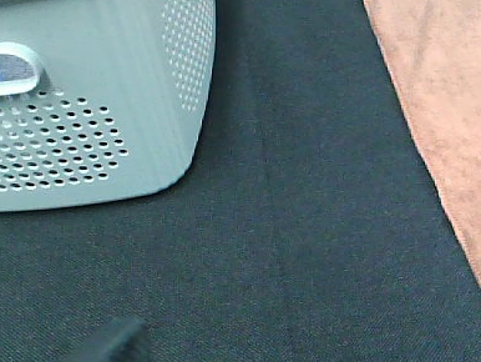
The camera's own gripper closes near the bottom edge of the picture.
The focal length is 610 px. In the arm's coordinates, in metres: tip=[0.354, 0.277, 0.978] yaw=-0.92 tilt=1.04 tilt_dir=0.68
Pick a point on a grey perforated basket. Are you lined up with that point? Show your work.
Grey perforated basket: pixel (72, 115)
Going straight down, the gripper lands: below the image
Offset right in the image ≈ -0.168 m
Offset up in the image ≈ 0.238 m
Image right, in the arm's axes = (cos(yaw), sin(yaw)) = (cos(-0.92), sin(-0.92)) = (0.606, -0.796)
Image up, in the arm's axes = (-sin(yaw), cos(yaw)) = (0.796, 0.606)
Move = offset right * image right + offset up * image up = -0.168 * (0.606, -0.796) + 0.238 * (0.796, 0.606) = (0.088, 0.278) m
New position = tip + move = (0.354, 0.277) + (0.088, 0.278) = (0.442, 0.555) m
Distance to move = sqrt(0.088^2 + 0.278^2) = 0.292 m
Lined up (within 0.02 m)? 0.292 >= 0.02, so no
